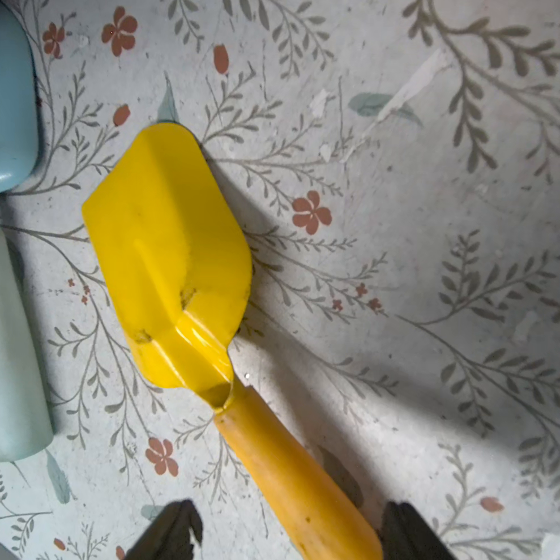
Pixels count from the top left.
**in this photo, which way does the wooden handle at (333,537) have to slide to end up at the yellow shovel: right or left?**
left

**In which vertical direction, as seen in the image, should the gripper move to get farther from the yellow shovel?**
down

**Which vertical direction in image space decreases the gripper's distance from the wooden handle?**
down

